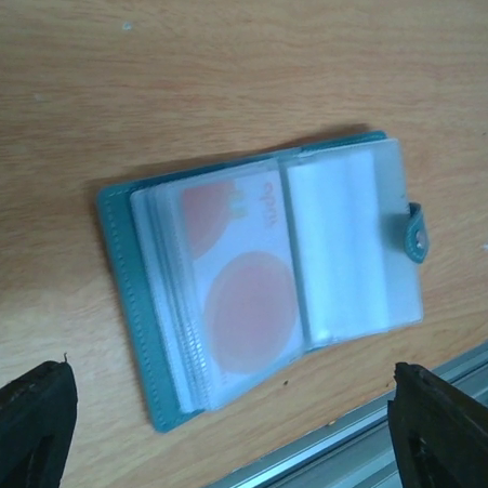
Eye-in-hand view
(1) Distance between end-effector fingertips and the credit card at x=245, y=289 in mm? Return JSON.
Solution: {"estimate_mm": 87}
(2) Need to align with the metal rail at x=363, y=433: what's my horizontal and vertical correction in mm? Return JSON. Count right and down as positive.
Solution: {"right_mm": 83, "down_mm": 159}
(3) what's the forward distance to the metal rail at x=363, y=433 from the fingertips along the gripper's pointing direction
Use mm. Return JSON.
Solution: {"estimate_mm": 118}
